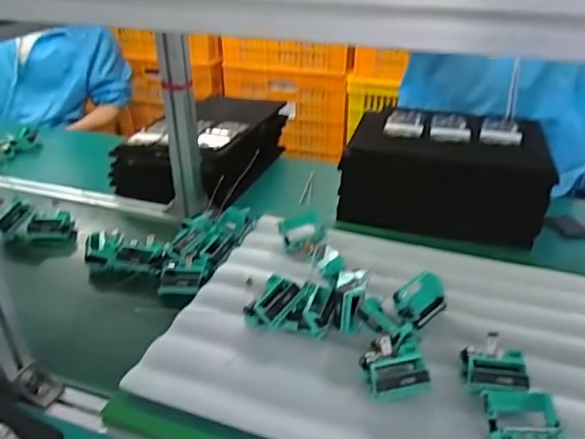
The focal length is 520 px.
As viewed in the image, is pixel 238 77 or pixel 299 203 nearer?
pixel 299 203

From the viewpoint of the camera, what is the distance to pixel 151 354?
0.643 metres

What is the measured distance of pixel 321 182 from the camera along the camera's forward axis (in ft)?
3.658

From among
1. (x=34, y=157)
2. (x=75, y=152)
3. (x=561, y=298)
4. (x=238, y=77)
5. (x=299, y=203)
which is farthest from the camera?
(x=238, y=77)

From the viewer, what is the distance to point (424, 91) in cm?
112.1

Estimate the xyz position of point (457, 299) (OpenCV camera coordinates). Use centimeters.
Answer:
(24.2, 11.8, 76.0)

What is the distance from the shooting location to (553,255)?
0.969m

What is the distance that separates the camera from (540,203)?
85.2 centimetres

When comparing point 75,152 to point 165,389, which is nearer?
point 165,389

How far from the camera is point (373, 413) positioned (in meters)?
0.582

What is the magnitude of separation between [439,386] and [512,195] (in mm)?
398

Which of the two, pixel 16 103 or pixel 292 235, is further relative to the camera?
pixel 16 103

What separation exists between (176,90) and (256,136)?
292 mm

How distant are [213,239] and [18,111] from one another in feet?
3.747

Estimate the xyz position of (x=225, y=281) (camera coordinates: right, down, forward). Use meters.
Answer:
(-0.102, 0.095, 0.790)

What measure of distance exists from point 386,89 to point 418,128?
73.9 cm

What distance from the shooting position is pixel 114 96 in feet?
5.861

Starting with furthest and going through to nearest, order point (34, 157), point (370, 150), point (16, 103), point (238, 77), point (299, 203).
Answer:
1. point (238, 77)
2. point (16, 103)
3. point (34, 157)
4. point (299, 203)
5. point (370, 150)

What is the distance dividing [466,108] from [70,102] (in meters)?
1.233

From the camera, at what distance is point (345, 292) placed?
66.9 centimetres

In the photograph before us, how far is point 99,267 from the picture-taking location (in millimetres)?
857

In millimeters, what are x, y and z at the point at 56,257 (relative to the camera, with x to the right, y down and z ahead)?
(-427, 69, 939)

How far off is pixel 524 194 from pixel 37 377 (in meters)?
0.757
